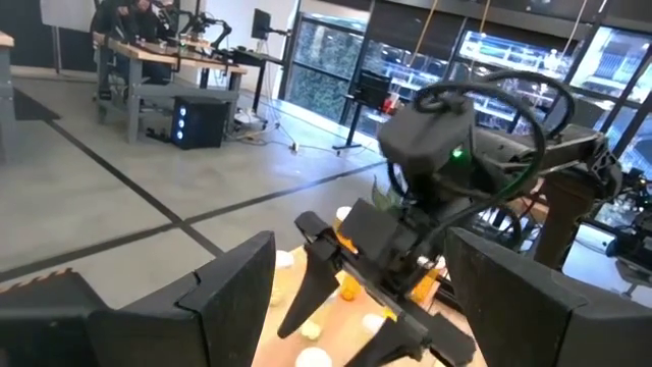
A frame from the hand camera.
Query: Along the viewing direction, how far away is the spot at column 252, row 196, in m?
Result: 2.83 metres.
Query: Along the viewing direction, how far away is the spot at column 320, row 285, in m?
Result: 0.29 metres.
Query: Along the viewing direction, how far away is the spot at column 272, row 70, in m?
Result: 5.02 metres.
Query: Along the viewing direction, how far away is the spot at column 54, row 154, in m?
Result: 2.57 metres.
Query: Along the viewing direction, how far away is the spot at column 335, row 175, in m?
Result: 3.87 metres.
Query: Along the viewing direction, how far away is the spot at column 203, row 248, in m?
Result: 2.04 metres.
